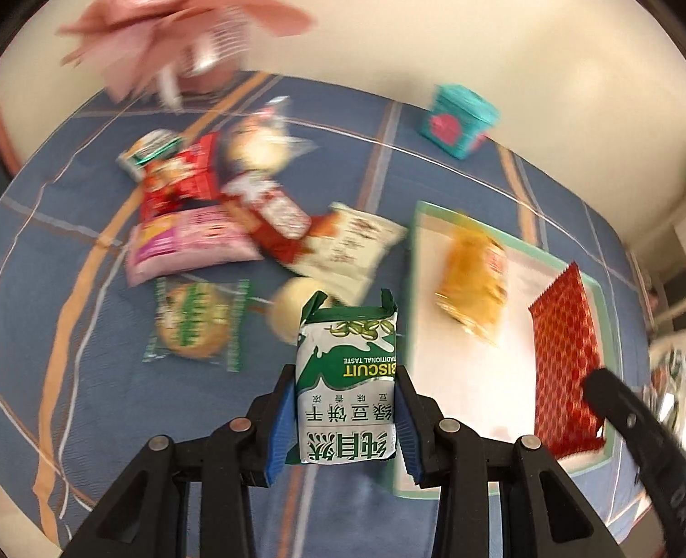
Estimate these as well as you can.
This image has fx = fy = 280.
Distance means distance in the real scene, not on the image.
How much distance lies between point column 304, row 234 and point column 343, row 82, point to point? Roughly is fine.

35 cm.

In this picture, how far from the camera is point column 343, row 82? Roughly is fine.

39 cm.

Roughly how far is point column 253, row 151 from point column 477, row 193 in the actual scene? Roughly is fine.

26 cm.

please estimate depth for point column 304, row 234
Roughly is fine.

21 cm.

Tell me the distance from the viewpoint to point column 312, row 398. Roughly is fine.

10 cm.

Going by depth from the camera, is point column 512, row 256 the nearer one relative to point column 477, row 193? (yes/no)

Yes.

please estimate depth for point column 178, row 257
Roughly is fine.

17 cm.

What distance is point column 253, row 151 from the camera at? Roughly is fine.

22 cm.

